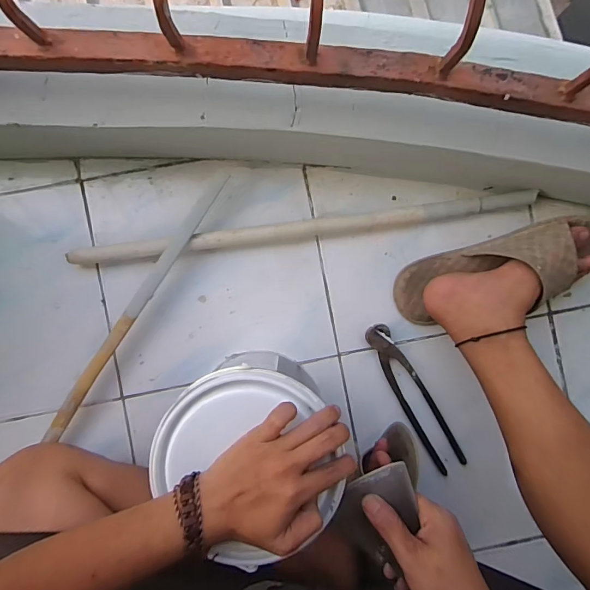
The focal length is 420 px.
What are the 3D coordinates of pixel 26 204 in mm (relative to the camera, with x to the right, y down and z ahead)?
(-354, -119, 555)

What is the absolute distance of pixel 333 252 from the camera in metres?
0.575

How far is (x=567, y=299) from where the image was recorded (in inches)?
23.51

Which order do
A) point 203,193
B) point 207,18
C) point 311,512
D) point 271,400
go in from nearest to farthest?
point 311,512, point 271,400, point 207,18, point 203,193

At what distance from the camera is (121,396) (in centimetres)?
57.5

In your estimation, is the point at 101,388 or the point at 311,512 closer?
the point at 311,512

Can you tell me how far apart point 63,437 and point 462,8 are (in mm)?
1904

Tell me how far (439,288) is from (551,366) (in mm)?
222

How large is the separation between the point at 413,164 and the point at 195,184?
29.3cm

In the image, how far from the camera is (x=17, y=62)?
409 millimetres

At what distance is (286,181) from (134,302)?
25.7cm

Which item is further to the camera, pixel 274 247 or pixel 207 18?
pixel 274 247

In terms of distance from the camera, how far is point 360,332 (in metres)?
0.582

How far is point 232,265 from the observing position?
0.569m

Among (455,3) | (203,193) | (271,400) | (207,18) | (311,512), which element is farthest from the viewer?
(455,3)

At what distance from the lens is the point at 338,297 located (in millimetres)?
582

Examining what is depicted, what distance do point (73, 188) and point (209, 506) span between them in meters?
0.446

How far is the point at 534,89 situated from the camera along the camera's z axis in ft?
1.383

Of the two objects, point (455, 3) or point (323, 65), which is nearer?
point (323, 65)

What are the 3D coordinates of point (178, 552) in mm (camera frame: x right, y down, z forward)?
(-92, 203, 331)

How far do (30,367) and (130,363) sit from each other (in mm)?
134

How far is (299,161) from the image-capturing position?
0.576 metres

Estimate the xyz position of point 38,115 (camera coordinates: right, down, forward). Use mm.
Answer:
(-289, -203, 475)
